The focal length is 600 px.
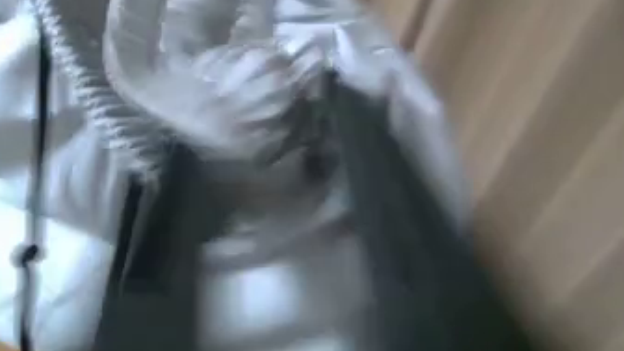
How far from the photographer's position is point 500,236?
3.365ft

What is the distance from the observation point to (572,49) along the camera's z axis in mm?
789

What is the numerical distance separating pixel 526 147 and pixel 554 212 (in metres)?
0.109

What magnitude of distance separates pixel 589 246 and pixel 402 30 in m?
0.409

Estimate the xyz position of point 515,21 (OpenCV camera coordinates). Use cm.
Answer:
(25.9, -19.9, 80.8)

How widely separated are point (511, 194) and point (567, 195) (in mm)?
82

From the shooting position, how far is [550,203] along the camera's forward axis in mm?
934

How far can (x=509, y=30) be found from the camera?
82.1cm

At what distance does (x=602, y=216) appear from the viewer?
0.896 m

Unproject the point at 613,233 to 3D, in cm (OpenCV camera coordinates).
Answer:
(40.9, 7.7, 89.8)

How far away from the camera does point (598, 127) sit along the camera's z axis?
2.707ft

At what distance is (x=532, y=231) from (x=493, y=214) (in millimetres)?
62

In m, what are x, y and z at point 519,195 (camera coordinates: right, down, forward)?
(0.305, 0.029, 0.961)

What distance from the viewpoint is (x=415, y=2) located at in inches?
34.12

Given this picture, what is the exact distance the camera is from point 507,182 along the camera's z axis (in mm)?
962

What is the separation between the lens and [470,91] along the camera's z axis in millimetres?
907
